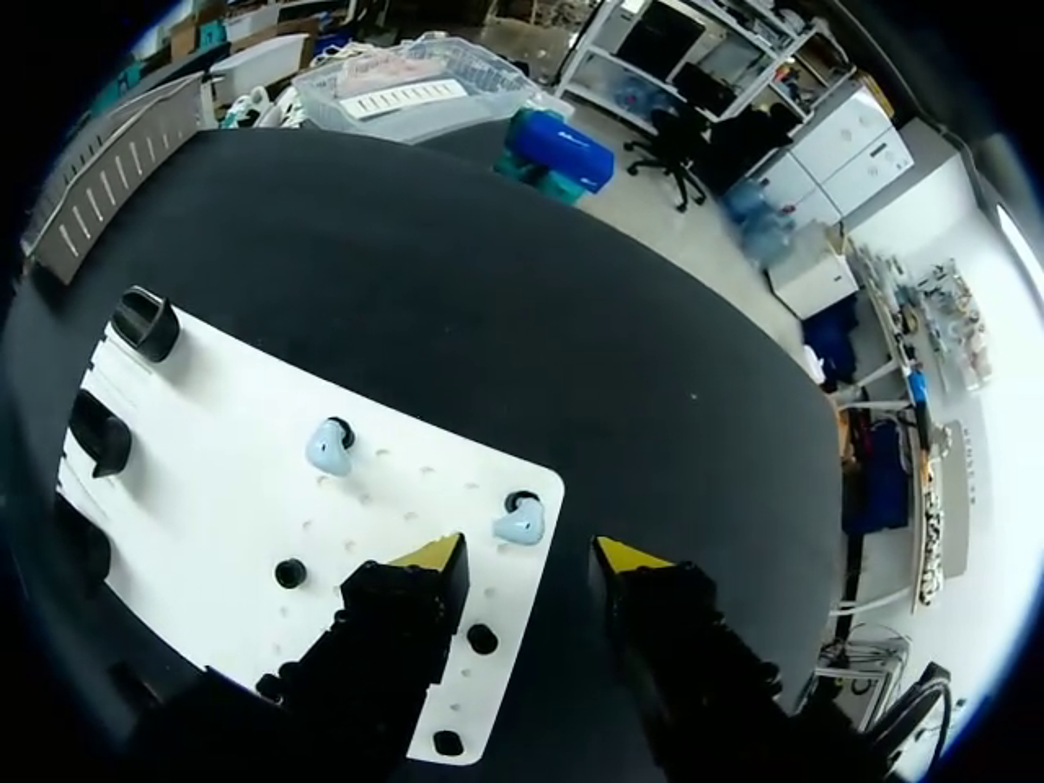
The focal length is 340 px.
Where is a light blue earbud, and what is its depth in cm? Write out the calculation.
Location: (519, 521)
Endpoints: (498, 519), (544, 519)
Size in the image = 544 - 498 = 46 px
Real size ≈ 1.5 cm
Depth = focal length · real size / size in the image = 340 · 1.5 / 46 = 11.1 cm
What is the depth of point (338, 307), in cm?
14.8
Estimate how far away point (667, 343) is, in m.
0.22
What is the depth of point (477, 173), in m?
0.21
